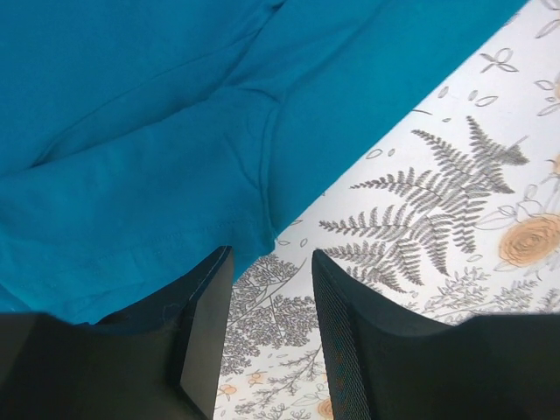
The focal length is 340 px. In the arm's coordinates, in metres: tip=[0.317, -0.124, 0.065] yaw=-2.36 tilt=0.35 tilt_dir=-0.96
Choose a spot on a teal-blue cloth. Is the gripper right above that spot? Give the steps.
Teal-blue cloth: at (171, 129)
Spot straight below the gripper: (265, 205)
Gap right in the picture: about -0.045 m
Gap up in the picture: about 0.042 m
Picture right, in the arm's axes = (cos(yaw), sin(yaw)) = (cos(-2.36), sin(-2.36)) = (-0.710, -0.704)
Picture up, in the arm's axes = (-sin(yaw), cos(yaw)) = (0.704, -0.710)
Move = gap right * picture right + gap up * picture up = -0.045 * (-0.710, -0.704) + 0.042 * (0.704, -0.710) = (0.062, 0.002) m
New position = tip + move = (0.317, -0.124) + (0.062, 0.002) = (0.379, -0.122) m
Length of the move = sqrt(0.062^2 + 0.002^2) = 0.062 m
Lined up (within 0.02 m)? 0.062 >= 0.02, so no
